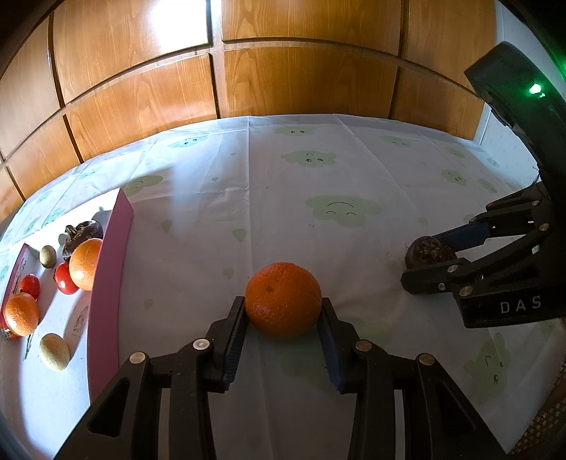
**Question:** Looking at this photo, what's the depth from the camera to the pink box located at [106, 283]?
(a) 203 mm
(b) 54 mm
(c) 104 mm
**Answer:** c

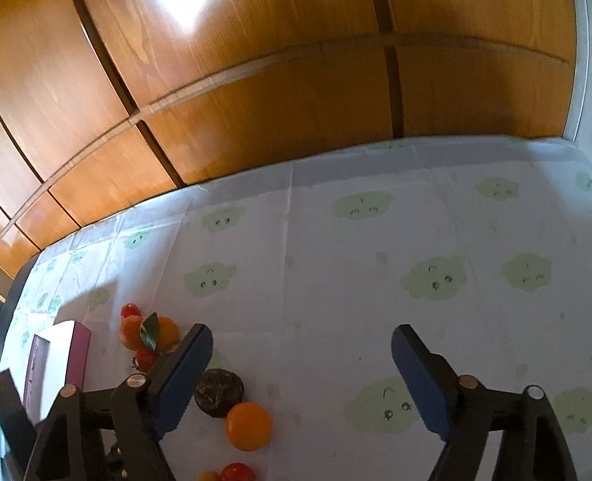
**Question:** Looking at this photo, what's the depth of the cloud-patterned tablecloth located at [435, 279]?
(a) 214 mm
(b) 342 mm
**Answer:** a

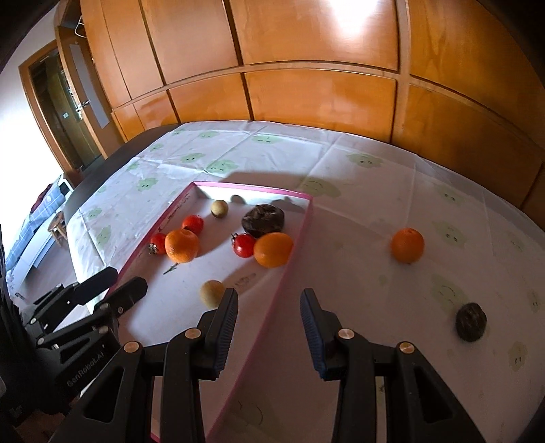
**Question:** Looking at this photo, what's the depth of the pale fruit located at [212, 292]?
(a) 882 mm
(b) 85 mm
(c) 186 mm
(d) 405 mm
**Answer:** c

